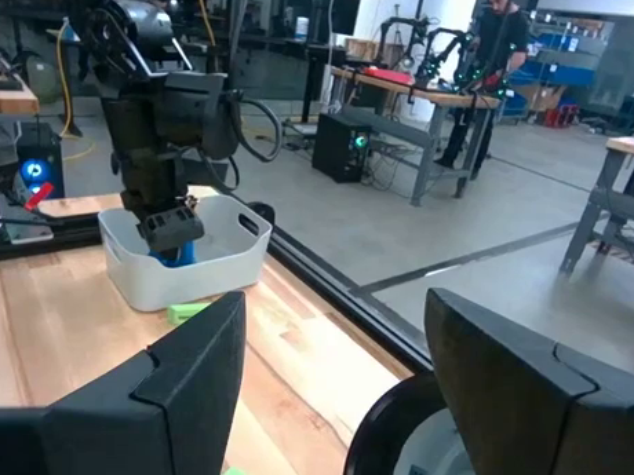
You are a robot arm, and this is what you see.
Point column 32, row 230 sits 23 inches from the camera.
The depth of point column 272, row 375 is 18 inches.
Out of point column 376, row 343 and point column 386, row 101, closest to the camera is point column 376, row 343.
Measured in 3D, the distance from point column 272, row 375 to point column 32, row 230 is 16 inches.
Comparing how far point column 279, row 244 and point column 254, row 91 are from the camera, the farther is point column 254, row 91.
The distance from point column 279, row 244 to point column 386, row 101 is 131 inches.
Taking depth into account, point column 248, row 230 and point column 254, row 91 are 198 inches apart.
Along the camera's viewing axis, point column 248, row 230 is 25 inches out.
